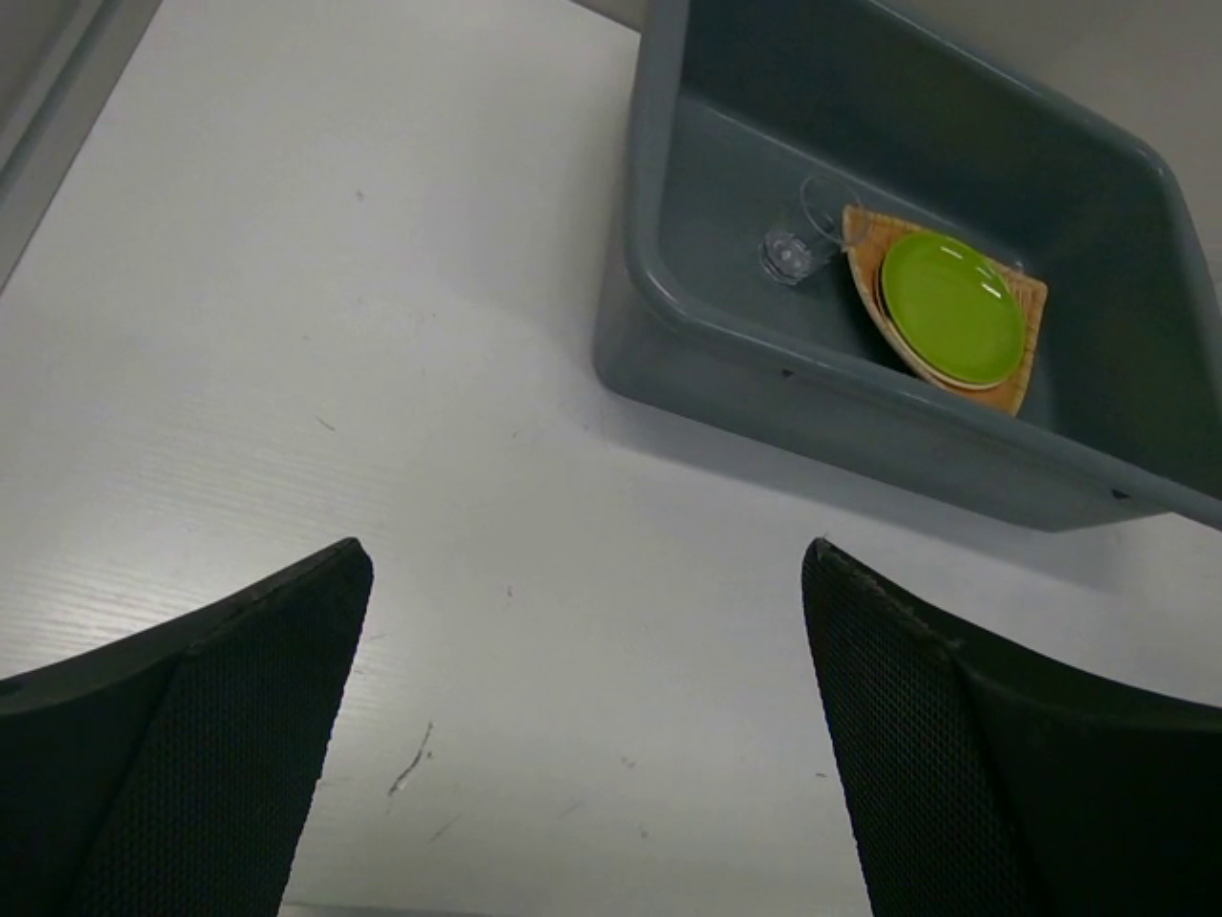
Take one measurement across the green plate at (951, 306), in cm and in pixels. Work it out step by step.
True size ≈ 14.5 cm
Edges: (899, 243), (1007, 374)
Size in pixels = √((1007 - 899)² + (374 - 243)²) = 170 px
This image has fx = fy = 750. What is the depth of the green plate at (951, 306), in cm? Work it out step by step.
Depth = focal length × true size / size in pixels = 750 × 14.5 / 170 = 64.0 cm
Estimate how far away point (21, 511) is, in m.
0.36
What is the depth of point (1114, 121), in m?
0.71
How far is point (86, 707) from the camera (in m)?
0.07
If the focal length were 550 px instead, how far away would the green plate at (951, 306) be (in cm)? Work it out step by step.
Depth = focal length × true size / size in pixels = 550 × 14.5 / 170 = 46.9 cm
